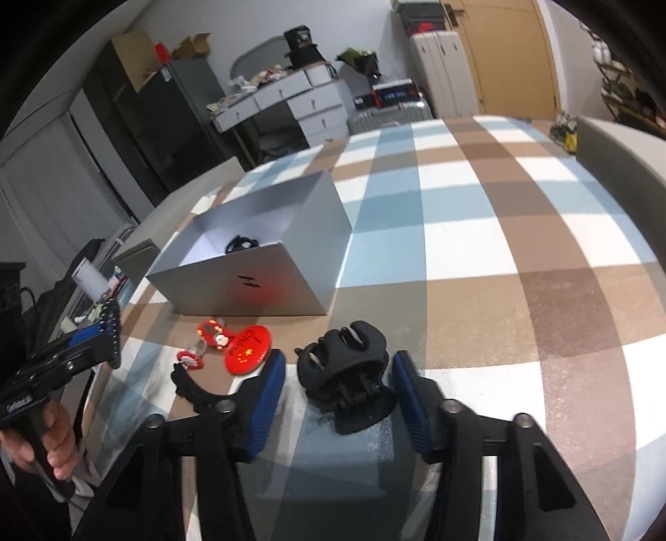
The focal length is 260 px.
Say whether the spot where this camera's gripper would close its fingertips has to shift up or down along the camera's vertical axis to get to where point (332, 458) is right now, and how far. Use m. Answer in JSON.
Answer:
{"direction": "down", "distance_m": 0.049}

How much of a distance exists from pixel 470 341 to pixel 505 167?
0.23m

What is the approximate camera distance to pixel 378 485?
0.09 meters

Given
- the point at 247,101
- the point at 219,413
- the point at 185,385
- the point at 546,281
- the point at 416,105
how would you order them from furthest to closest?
the point at 247,101, the point at 416,105, the point at 185,385, the point at 546,281, the point at 219,413

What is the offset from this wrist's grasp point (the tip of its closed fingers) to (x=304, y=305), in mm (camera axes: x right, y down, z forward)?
(-25, -26, 41)

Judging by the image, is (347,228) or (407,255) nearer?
(407,255)

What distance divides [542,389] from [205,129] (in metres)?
2.20

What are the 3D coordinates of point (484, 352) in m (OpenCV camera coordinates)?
(0.076, 0.033, 0.118)

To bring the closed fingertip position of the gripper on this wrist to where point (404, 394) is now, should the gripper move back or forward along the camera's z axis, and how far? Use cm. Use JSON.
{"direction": "back", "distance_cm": 3.3}

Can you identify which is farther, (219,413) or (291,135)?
(291,135)

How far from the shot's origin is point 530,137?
25.5cm

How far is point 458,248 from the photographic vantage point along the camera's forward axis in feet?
0.56

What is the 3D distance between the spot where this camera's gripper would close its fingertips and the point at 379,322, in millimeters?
39

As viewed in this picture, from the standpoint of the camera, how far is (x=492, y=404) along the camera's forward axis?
0.10 meters

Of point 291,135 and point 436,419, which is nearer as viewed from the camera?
point 436,419

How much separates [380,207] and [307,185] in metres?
0.08

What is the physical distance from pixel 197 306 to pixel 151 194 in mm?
2905

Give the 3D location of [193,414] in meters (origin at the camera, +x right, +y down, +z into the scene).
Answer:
(-0.111, 0.095, 0.154)

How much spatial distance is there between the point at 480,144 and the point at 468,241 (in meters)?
0.22

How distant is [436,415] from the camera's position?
0.07 m

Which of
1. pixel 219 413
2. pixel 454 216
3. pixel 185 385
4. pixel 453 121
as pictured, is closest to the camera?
pixel 219 413

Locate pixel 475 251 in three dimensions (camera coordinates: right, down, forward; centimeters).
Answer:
(9.7, -2.7, 16.4)

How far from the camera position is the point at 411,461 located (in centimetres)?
9.6

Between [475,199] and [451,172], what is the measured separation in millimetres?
67

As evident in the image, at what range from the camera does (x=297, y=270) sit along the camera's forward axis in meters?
0.14

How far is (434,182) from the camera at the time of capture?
243 mm

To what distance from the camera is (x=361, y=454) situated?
0.349ft
